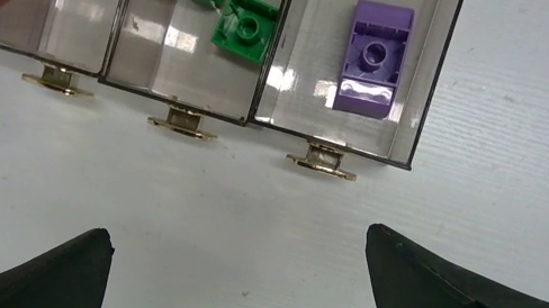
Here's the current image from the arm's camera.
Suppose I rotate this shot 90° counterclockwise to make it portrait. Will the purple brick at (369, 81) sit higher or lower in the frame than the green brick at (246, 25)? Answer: higher
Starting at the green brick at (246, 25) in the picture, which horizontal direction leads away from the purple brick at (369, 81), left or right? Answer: left
